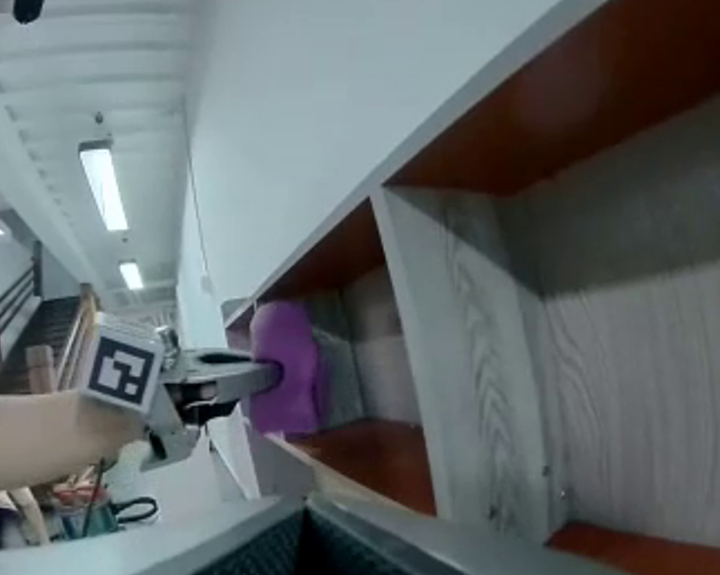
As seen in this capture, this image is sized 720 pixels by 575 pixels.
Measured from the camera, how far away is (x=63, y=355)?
2.121 m

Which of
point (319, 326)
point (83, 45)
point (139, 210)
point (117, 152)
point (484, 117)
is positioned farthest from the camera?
point (139, 210)

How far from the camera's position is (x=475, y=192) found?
0.229 m

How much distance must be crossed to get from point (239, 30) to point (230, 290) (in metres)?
0.859

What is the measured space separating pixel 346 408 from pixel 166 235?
3.508 m

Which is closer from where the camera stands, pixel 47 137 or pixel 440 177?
pixel 440 177

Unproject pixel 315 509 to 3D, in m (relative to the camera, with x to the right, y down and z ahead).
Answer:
(-0.012, 0.069, 0.091)

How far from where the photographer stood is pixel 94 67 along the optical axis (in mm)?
1231

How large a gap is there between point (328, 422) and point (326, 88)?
49.4cm

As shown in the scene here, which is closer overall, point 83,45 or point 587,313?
point 587,313

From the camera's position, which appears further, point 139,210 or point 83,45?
point 139,210

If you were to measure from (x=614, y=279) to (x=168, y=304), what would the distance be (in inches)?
195.81

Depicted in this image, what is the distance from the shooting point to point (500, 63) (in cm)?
11.4

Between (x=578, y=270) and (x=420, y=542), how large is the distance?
0.700 ft

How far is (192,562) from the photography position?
0.183 ft

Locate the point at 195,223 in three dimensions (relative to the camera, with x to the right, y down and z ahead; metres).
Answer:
(-0.932, -0.379, 1.774)

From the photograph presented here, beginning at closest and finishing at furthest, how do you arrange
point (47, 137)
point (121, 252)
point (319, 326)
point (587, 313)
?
point (587, 313)
point (319, 326)
point (47, 137)
point (121, 252)

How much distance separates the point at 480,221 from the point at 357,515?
0.194 metres

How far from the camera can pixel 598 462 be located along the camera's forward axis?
8.13 inches

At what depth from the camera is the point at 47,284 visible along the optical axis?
3286mm

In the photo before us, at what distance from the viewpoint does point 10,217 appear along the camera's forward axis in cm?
276.9

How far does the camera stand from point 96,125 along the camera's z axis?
62.51 inches

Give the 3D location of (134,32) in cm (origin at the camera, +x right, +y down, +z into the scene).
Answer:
(-98.5, -121.9, 116.0)
